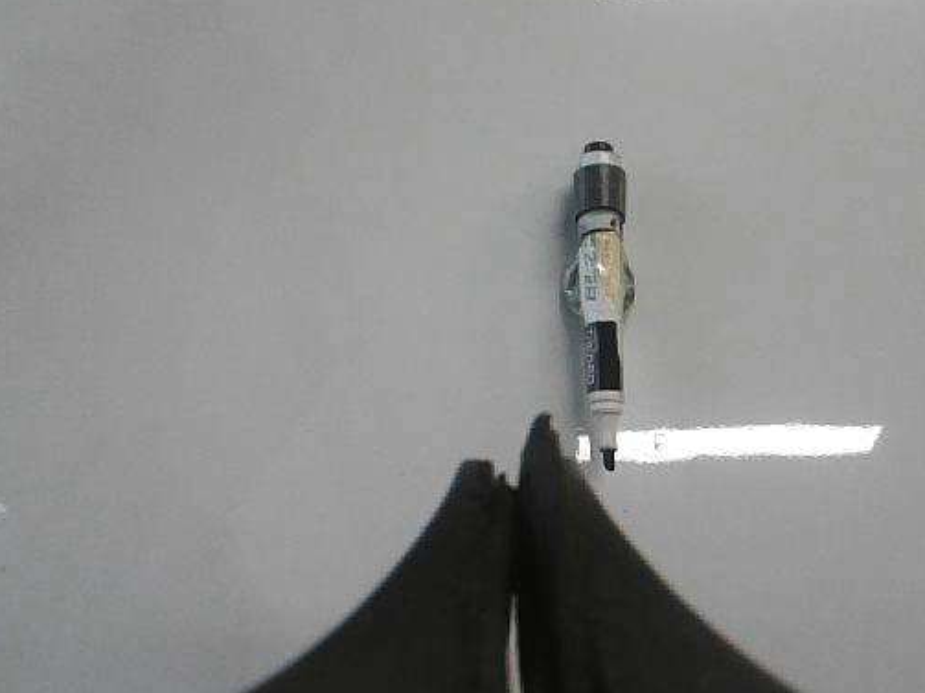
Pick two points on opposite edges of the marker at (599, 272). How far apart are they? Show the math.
Real size: about 12.2 cm
Edges: (599, 142), (599, 449)
Size in the image = 449 - 142 = 307 px
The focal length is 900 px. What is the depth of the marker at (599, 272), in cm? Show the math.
Distance from the camera = focal length * real size / size in the image = 900 * 12.2 / 307 = 35.8 cm
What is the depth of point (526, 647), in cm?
10.6
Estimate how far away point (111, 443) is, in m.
0.368
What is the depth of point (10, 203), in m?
0.385
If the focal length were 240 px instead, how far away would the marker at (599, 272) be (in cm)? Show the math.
Distance from the camera = focal length * real size / size in the image = 240 * 12.2 / 307 = 9.5 cm
